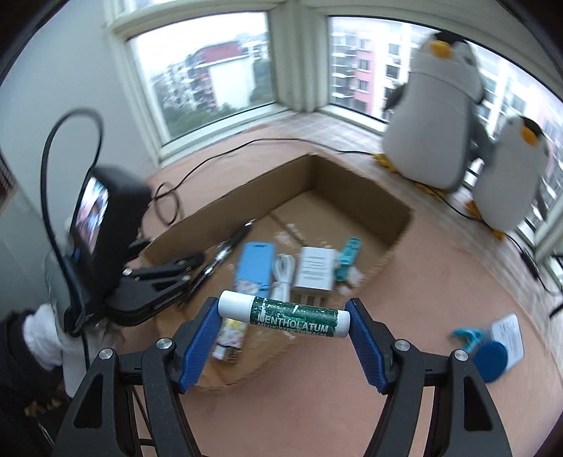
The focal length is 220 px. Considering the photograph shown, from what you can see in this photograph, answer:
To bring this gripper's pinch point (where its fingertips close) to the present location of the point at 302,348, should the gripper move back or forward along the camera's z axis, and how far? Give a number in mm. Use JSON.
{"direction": "forward", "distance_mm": 65}

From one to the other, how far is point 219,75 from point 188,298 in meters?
0.532

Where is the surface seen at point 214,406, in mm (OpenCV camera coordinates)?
(-67, 159, 160)

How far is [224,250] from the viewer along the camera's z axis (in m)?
0.252

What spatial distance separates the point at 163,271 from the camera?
0.591ft

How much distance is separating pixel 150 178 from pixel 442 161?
0.573m

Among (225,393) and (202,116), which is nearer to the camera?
(225,393)

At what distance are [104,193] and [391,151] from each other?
1.341ft

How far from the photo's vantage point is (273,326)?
0.347 ft

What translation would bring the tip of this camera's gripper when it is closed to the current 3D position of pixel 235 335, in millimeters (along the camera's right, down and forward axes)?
(-45, 49, 56)

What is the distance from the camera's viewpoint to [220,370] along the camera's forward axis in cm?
17.9

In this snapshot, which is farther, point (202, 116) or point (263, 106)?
point (263, 106)

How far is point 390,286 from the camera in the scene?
224 mm

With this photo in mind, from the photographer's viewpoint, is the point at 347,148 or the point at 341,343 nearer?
the point at 341,343

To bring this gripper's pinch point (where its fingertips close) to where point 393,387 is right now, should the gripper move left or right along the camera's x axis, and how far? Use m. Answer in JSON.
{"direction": "right", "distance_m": 0.037}

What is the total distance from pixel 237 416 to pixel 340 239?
0.230 metres

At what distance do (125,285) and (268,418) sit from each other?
170 millimetres

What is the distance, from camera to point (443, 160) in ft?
0.853

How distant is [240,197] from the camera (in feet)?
0.839

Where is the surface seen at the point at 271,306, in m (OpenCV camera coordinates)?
(-0.006, 0.032, 0.107)

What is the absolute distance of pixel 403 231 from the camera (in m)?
0.207

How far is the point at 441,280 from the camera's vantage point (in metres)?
0.218

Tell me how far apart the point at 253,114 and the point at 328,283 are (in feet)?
1.694

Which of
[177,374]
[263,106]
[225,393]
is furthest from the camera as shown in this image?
[263,106]

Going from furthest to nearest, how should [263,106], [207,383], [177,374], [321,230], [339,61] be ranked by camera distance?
[263,106] > [339,61] > [321,230] > [207,383] > [177,374]

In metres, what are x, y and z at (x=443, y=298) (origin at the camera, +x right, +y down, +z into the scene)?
(0.195, 0.067, 0.203)

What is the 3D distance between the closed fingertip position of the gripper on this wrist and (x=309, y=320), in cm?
2.9
